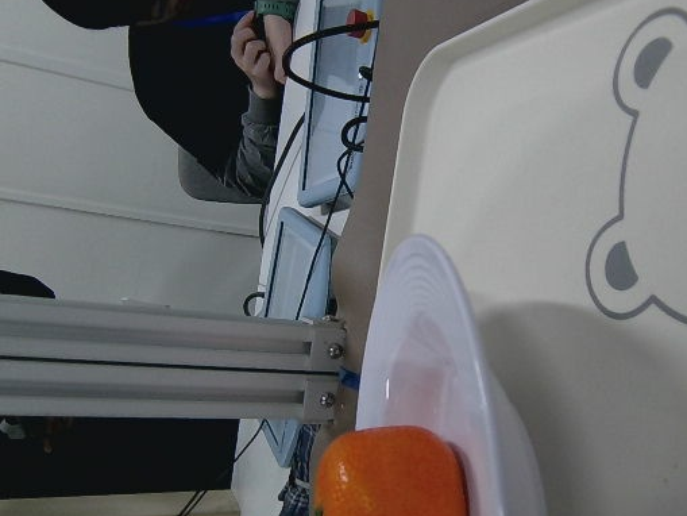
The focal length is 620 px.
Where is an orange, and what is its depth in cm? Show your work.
Location: (390, 508)
Edge pixels: (316, 511), (469, 511)
Size in pixels = 469 - 316 = 153 px
True size ≈ 4.9 cm
Depth = focal length · true size / size in pixels = 620 · 4.9 / 153 = 19.9 cm
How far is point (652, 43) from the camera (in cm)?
21.0
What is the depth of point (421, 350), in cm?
27.1
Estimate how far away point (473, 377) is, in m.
0.161
